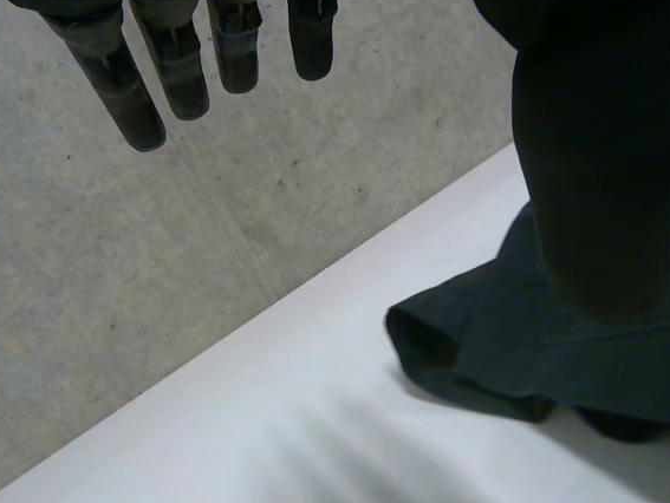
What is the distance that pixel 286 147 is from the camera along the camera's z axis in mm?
713

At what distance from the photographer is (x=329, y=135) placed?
74.2cm

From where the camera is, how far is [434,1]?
819mm

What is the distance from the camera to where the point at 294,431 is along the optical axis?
0.345 m

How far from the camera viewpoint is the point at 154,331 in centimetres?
63.9

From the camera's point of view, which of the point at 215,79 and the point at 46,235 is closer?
the point at 46,235

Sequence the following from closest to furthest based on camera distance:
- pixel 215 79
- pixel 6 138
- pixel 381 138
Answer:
pixel 6 138 → pixel 215 79 → pixel 381 138

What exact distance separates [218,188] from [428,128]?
1.265ft

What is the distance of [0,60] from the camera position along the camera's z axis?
1.835ft

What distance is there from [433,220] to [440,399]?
41.3 centimetres

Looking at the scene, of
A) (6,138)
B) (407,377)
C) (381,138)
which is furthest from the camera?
(381,138)

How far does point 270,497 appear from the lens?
0.960 feet

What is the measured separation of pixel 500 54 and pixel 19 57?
2.581 feet

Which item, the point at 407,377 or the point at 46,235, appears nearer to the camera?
the point at 407,377

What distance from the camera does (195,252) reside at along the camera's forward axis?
0.660m

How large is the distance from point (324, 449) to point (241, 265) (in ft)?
1.368

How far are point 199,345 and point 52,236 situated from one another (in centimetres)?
24.1

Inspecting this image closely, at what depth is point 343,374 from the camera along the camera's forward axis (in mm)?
385

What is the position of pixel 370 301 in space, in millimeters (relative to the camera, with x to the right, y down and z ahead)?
(38, 54, 503)

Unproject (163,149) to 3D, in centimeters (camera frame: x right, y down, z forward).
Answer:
(-23.8, -14.2, 64.0)

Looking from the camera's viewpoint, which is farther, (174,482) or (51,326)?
(51,326)

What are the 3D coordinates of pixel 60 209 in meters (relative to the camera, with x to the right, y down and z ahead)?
(-0.354, -0.054, 0.589)

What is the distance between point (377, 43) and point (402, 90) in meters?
0.087
